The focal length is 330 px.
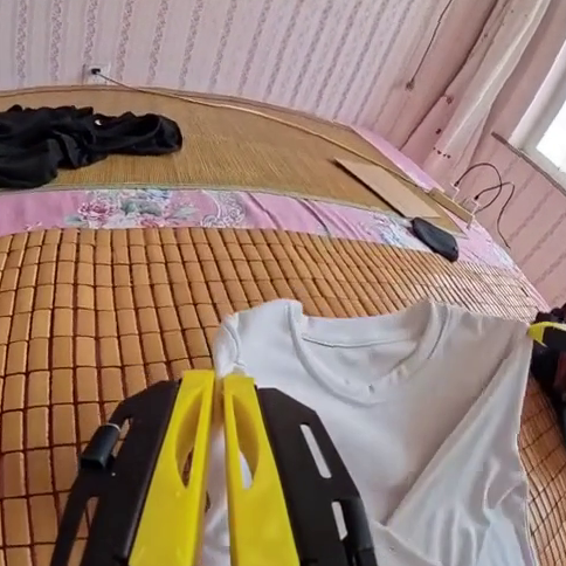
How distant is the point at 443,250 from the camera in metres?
0.765

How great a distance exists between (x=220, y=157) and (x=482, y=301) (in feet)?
2.145

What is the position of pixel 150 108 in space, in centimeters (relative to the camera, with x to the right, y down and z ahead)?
(-36.9, -55.0, 90.0)

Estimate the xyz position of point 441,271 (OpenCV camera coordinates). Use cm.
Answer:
(34.1, -3.7, 68.6)

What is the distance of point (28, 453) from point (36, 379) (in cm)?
6.9

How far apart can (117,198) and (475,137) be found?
1740mm

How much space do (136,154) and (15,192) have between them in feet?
0.845

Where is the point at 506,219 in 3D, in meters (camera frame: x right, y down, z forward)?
(1.094, -0.367, 1.453)

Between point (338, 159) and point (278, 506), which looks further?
point (338, 159)

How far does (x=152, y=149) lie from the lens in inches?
24.67

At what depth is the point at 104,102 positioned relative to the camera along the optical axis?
86.8cm

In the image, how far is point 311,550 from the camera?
0.053 m

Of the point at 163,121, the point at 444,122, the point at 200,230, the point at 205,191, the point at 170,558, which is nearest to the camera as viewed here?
the point at 170,558

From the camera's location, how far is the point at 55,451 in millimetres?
187

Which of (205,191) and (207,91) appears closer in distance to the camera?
(205,191)

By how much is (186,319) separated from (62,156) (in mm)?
422

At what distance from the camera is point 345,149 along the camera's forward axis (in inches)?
44.75

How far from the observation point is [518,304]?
0.791m

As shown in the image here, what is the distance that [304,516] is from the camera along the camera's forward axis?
2.42 inches

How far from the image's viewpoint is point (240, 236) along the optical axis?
0.493 metres

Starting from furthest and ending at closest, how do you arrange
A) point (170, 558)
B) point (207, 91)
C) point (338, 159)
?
point (207, 91) > point (338, 159) > point (170, 558)

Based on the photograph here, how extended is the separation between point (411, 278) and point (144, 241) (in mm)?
457

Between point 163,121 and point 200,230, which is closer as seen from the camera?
point 200,230
